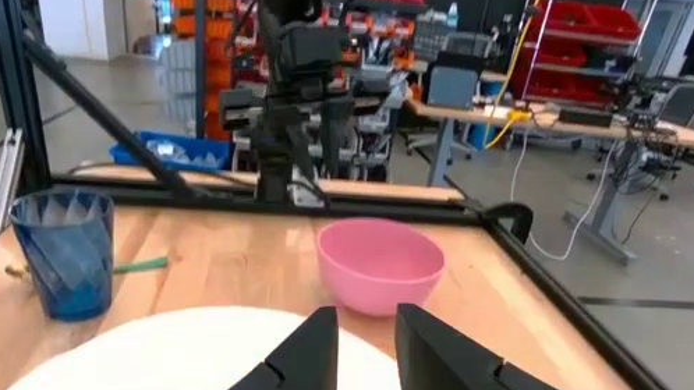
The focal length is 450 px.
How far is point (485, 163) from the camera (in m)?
3.96
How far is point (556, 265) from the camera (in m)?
2.53
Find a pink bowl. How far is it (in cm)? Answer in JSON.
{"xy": [382, 262], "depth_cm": 57.5}
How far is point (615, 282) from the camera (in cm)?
244.2
